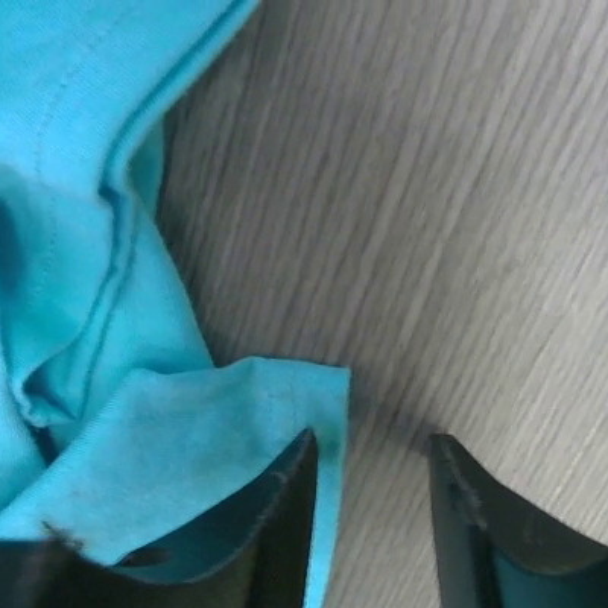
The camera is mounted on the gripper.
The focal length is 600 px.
[INFO] end effector lateral offset to the turquoise cloth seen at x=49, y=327: left by 7 cm
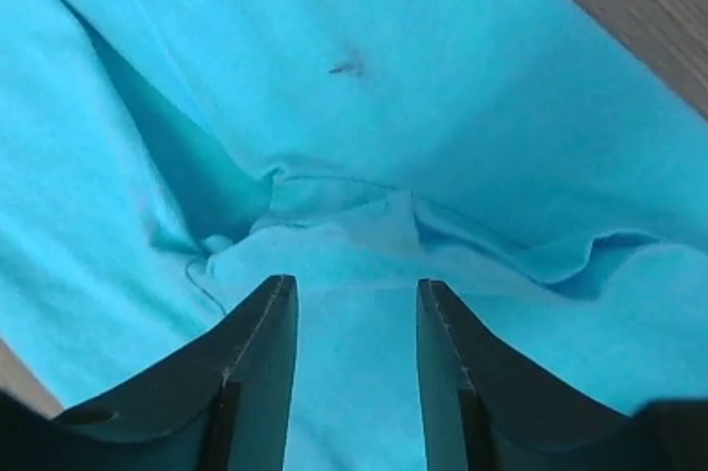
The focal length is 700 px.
[INFO] end effector lateral offset to the cloth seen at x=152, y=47: left by 7 cm
